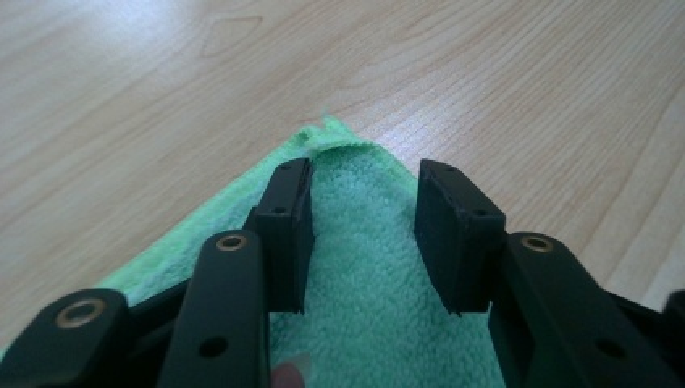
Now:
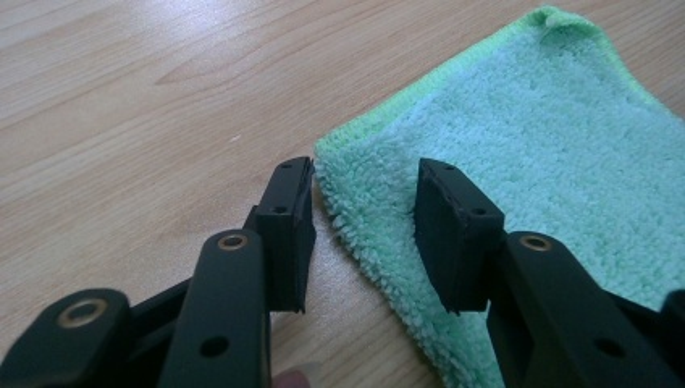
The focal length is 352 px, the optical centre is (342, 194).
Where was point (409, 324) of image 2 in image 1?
moved
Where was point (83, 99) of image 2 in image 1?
out of view
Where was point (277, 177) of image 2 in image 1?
on the gripper
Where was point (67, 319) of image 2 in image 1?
on the gripper
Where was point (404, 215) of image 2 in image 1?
moved
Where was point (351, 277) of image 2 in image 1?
moved
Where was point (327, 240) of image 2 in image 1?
moved
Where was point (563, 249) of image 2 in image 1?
on the gripper
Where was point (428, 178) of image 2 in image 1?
on the gripper
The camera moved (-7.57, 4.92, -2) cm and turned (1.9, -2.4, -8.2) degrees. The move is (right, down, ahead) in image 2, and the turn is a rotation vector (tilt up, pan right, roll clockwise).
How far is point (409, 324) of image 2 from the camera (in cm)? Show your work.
In image 1: it moved, so can't triangulate
Depth by eye: about 9.3 cm
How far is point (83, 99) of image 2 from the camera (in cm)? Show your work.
In image 1: out of view, so can't triangulate
Depth by eye: about 12.4 cm
